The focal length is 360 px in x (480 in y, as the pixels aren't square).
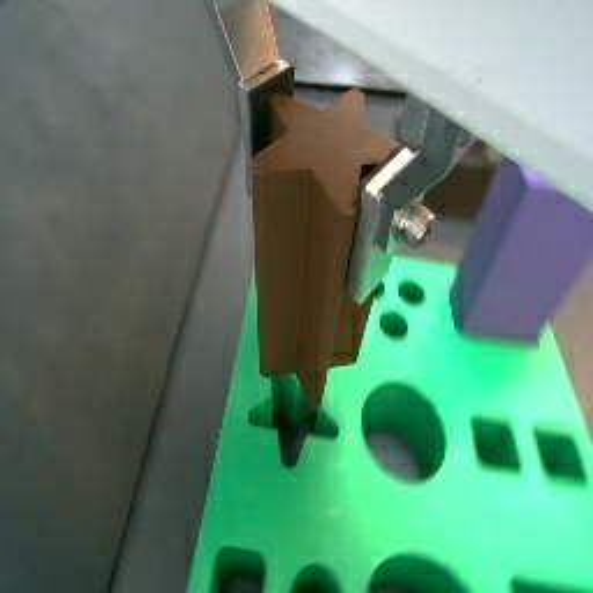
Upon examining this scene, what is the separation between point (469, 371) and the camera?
251mm

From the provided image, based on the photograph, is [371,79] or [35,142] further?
[371,79]

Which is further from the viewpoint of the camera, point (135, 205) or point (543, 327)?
point (135, 205)

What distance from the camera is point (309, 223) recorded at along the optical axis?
128mm

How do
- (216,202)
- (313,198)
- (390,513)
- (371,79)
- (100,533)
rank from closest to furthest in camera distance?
(313,198)
(390,513)
(100,533)
(216,202)
(371,79)

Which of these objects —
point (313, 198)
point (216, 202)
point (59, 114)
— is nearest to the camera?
point (313, 198)

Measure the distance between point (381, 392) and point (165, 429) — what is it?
0.161 m

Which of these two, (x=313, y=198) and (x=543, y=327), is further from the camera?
(x=543, y=327)

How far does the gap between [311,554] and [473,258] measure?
18.1cm

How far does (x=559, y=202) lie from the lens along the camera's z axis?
0.651 ft

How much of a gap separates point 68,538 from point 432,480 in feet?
0.696

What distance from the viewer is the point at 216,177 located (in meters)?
0.423

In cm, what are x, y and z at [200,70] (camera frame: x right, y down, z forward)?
(-11.3, -21.7, 45.6)

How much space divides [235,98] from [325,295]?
0.440 m

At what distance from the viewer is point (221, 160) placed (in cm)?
44.0

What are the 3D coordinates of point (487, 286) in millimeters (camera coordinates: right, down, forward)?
(131, -7, 239)

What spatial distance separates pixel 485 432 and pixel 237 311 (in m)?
0.211

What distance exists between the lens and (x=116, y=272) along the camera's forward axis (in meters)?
0.281

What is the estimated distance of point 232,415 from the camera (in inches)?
8.98

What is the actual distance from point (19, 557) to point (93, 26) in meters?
0.328

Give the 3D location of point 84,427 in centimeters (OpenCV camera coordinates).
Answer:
(-13.1, 6.2, 23.0)

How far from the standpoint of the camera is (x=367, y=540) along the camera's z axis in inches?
7.60

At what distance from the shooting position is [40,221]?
0.244 meters
